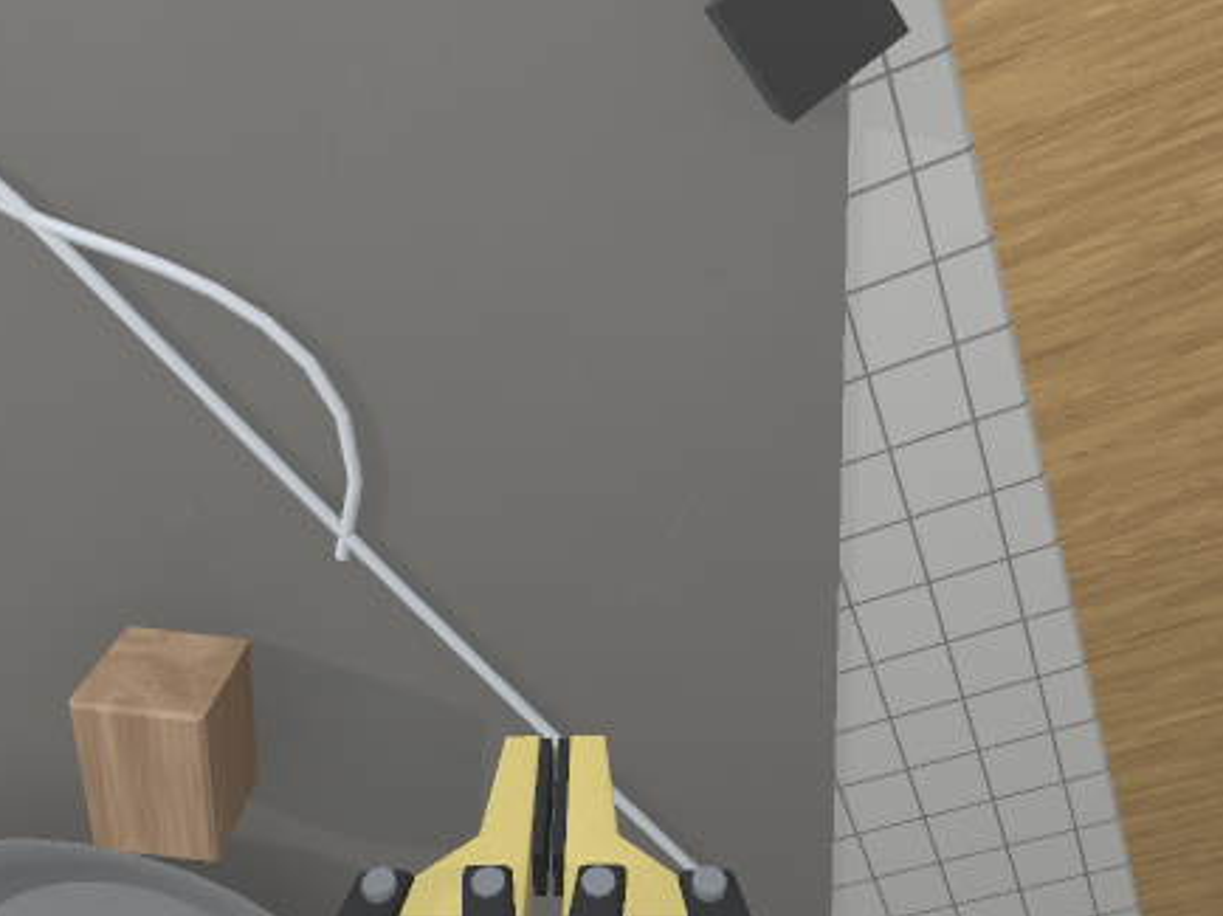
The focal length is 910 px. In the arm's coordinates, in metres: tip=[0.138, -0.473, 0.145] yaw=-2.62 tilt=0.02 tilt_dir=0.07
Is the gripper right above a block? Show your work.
Block: at (167, 742)
Going straight down, the gripper lands at: (580, 495)
Offset right in the image: about -0.109 m
Offset up in the image: about -0.055 m
Image right, in the arm's axes = (cos(yaw), sin(yaw)) = (cos(-2.62), sin(-2.62)) = (-0.867, -0.498)
Image up, in the arm's axes = (-sin(yaw), cos(yaw)) = (0.498, -0.867)
Move = offset right * image right + offset up * image up = -0.109 * (-0.867, -0.498) + (-0.055) * (0.498, -0.867) = (0.067, 0.102) m
New position = tip + move = (0.138, -0.473) + (0.067, 0.102) = (0.205, -0.371) m
Length of the move = sqrt(0.067^2 + 0.102^2) = 0.122 m
Lined up (within 0.02 m)? 0.122 >= 0.02, so no
